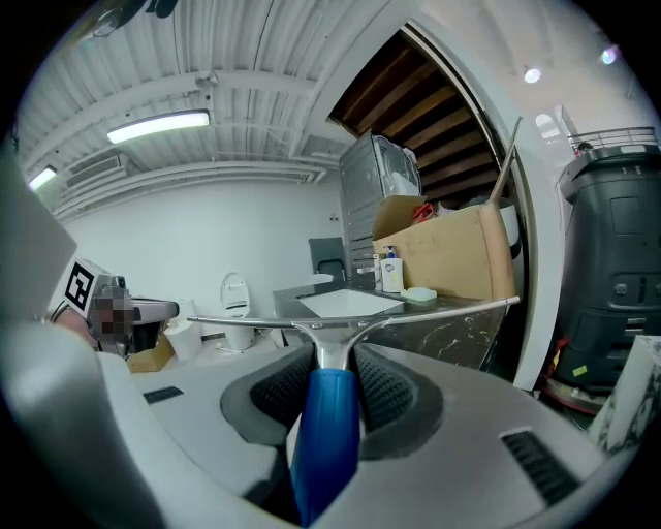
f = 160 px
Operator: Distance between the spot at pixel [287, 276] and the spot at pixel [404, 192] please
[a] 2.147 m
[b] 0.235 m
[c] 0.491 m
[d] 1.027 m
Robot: a
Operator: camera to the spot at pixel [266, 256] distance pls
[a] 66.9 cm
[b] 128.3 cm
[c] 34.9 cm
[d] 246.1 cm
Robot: d
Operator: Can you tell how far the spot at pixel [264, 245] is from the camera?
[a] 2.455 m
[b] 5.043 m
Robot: a
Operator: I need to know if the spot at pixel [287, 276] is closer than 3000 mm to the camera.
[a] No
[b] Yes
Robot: b
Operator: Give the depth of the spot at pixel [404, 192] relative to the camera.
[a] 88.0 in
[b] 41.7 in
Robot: b
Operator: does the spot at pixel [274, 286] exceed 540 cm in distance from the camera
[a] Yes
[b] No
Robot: b
